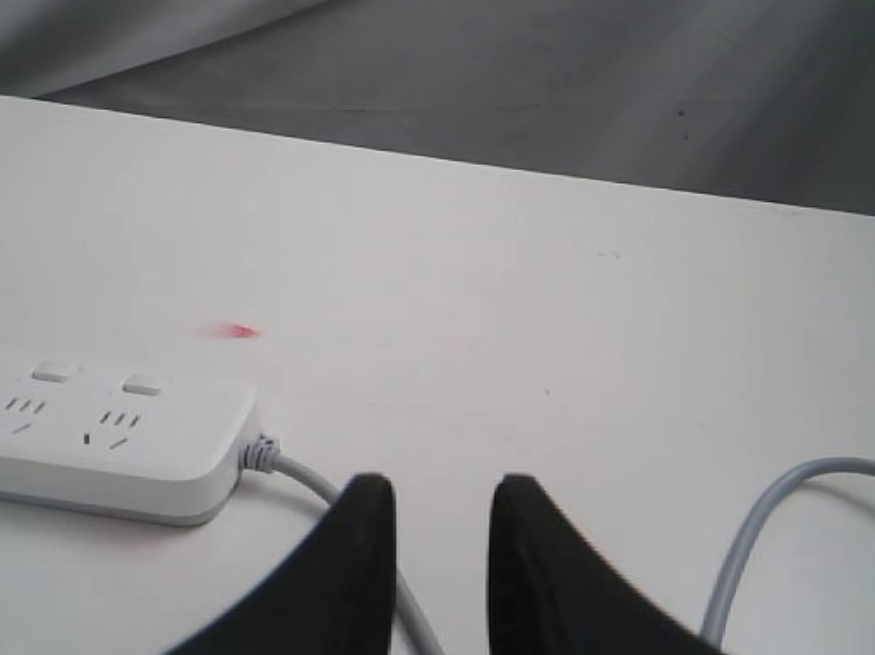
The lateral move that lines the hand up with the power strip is 0.14 m left.
